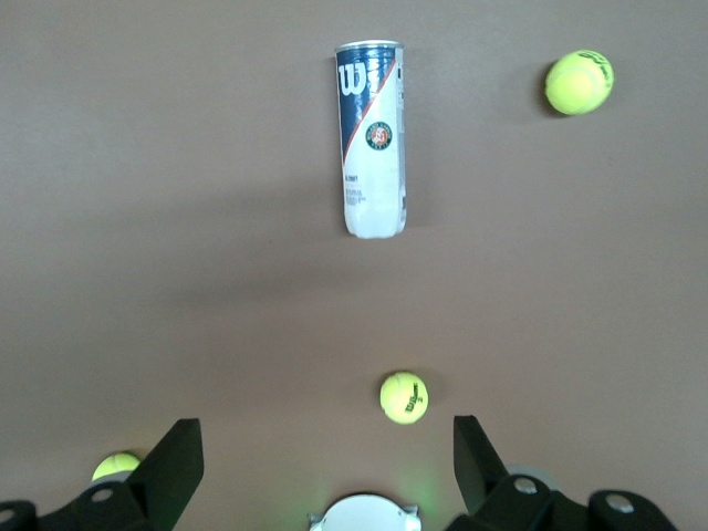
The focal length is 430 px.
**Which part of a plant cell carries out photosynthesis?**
The chloroplast

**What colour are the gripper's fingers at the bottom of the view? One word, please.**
Black

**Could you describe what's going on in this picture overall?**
A tall cylindrical container with a Wilson-style W logo lies on a plain surface, with some tennis balls scattered around it. Dark gripper fingers reach in from the bottom corners, and a pale rounded part shows at the bottom edge between them.

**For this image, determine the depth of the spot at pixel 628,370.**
25 inches

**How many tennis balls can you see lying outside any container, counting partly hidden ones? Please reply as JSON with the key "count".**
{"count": 3}

